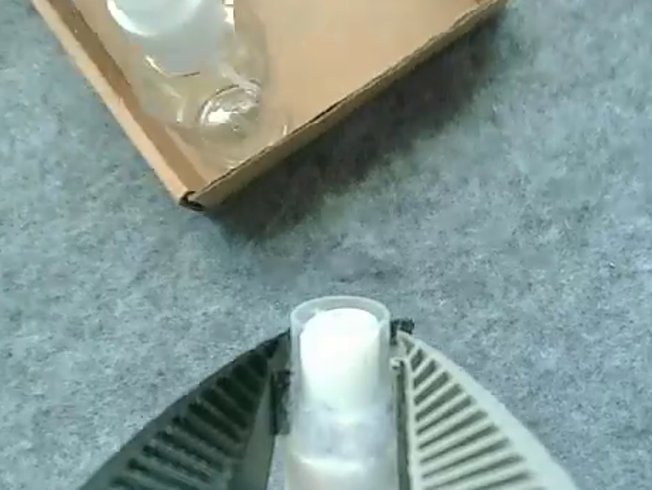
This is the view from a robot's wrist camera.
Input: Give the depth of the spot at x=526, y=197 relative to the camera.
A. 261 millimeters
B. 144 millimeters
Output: A. 261 millimeters
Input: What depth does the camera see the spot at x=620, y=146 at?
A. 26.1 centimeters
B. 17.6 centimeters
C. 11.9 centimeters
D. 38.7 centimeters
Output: A. 26.1 centimeters
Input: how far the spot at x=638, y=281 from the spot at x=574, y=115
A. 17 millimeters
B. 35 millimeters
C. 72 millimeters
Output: C. 72 millimeters
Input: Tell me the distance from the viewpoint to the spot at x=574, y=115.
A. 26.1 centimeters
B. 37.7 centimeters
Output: A. 26.1 centimeters
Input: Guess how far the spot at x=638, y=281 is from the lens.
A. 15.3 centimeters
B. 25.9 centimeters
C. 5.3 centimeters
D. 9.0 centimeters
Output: B. 25.9 centimeters
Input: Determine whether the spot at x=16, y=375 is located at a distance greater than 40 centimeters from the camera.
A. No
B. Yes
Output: A. No
